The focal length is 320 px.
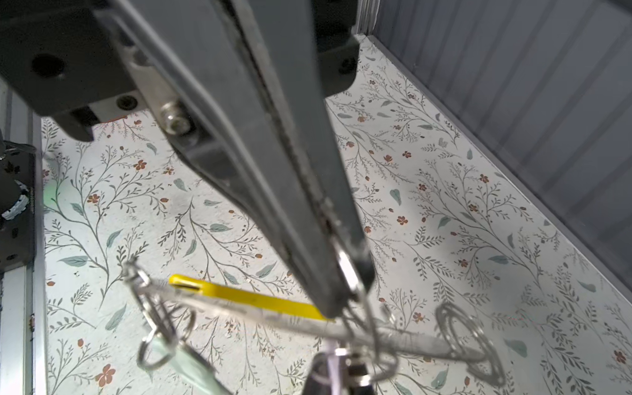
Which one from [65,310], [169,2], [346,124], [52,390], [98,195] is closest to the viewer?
[169,2]

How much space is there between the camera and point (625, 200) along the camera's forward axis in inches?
17.38

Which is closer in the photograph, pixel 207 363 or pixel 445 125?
pixel 207 363

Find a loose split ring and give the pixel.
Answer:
[467, 341]

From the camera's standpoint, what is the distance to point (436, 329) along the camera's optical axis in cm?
40.4

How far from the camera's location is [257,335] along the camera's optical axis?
39.2cm

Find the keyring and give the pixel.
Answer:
(196,368)

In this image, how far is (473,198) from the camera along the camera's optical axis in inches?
21.03

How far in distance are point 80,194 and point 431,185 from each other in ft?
1.799

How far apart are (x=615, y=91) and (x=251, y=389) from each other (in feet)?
1.973

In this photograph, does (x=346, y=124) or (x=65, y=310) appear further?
(x=346, y=124)

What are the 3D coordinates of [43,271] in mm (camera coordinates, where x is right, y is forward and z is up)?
(-338, 426, -86)

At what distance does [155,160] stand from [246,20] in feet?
1.770

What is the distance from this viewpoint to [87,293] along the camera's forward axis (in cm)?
41.1

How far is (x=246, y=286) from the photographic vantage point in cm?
42.6

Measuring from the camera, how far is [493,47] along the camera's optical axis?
0.560 metres

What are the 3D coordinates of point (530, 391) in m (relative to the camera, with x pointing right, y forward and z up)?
(0.262, 0.369, -0.220)

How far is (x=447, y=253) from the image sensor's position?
1.543 ft

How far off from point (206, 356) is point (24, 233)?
29.0cm
